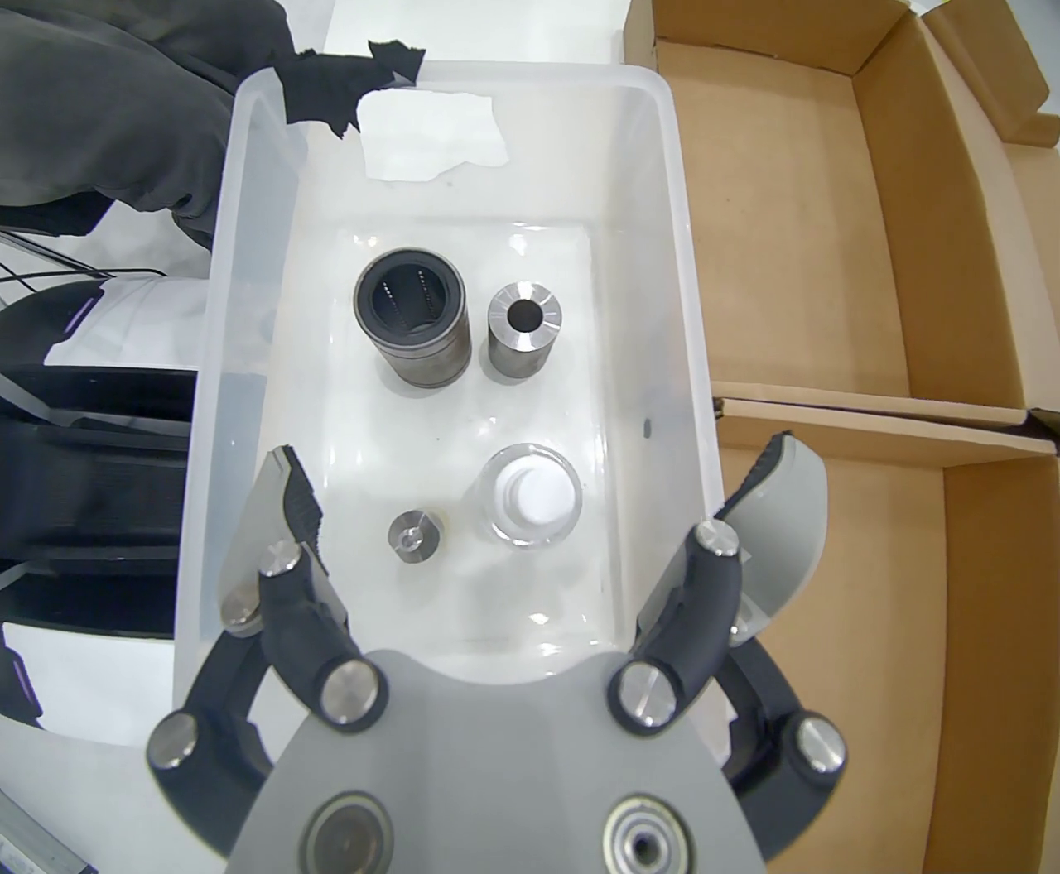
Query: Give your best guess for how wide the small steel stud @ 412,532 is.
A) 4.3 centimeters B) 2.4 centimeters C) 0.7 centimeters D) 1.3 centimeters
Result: B
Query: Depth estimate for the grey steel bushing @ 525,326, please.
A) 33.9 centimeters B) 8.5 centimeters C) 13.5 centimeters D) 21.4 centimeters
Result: D
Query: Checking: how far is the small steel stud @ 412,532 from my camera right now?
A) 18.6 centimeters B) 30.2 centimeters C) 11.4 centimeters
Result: A
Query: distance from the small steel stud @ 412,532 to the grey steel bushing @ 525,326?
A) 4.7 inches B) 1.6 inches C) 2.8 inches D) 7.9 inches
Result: A
